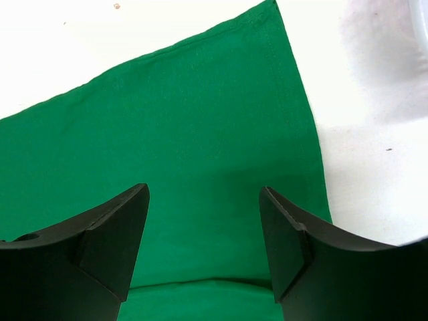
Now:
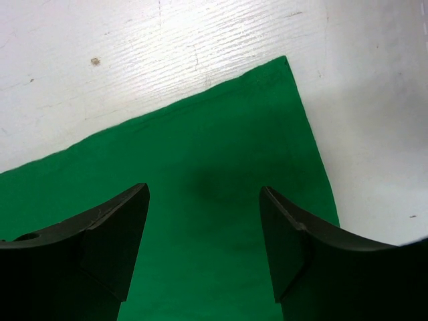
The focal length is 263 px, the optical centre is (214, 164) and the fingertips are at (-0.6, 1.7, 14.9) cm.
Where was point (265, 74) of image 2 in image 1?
[256, 13]
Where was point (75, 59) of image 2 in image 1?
[101, 4]
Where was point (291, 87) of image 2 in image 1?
[279, 27]
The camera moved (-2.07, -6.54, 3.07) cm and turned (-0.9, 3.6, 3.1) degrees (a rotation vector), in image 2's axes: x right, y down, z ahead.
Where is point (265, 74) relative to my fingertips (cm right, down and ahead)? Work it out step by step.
In image 1: (256, 13)
Lens distortion: small
With the camera's turn undone = (256, 13) rotated by (0.9, -3.6, -3.1) degrees = (231, 7)
Parallax in y = 7 - 74 = -67 px
Pixels from centre = 7 - 164 = -157 px
Depth = (focal length · move down - pixels from centre · move ahead) / parallax = (263 · (-6.54) - (-157) · 3.07) / (-67) = (-1720.02 - (-481.99)) / (-67) = -1238.03 / (-67) = 18.5 cm
Right of the camera = (x - centre x) · depth / focal length = (265 - 214) · 18.5 / 263 = 3.6 cm
Down from the camera = (y - centre y) · depth / focal length = (74 - 164) · 18.5 / 263 = -6.3 cm
Offset = (right, down, depth) - fingertips = (3.6, -6.3, 18.5) - (-0.6, 1.7, 14.9) = (4.2, -8.0, 3.6) cm
Is that point where the fingertips would close? no
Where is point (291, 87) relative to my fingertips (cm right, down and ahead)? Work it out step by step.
In image 1: (279, 27)
Lens distortion: small
With the camera's turn undone = (279, 27) rotated by (0.9, -3.6, -3.1) degrees = (255, 21)
Parallax in y = 21 - 87 = -66 px
Pixels from centre = 21 - 164 = -143 px
Depth = (focal length · move down - pixels from centre · move ahead) / parallax = (263 · (-6.54) - (-143) · 3.07) / (-66) = (-1720.02 - (-439.01)) / (-66) = -1281.01 / (-66) = 19.4 cm
Right of the camera = (x - centre x) · depth / focal length = (291 - 214) · 19.4 / 263 = 5.7 cm
Down from the camera = (y - centre y) · depth / focal length = (87 - 164) · 19.4 / 263 = -5.7 cm
Offset = (right, down, depth) - fingertips = (5.7, -5.7, 19.4) - (-0.6, 1.7, 14.9) = (6.3, -7.4, 4.5) cm
Is that point where the fingertips would close? no
